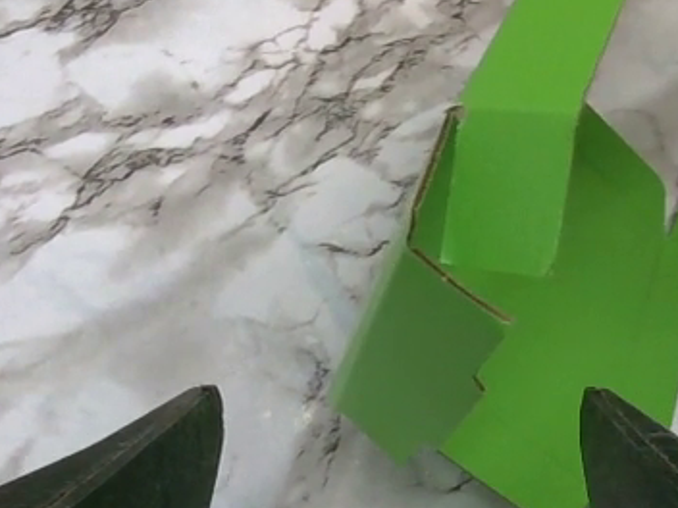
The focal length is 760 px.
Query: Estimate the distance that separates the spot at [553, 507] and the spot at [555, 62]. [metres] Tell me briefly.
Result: approx 0.152 m
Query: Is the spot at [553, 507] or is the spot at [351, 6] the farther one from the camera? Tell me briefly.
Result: My answer is the spot at [351, 6].
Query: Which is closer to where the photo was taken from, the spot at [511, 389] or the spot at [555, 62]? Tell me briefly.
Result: Pretty sure it's the spot at [555, 62].
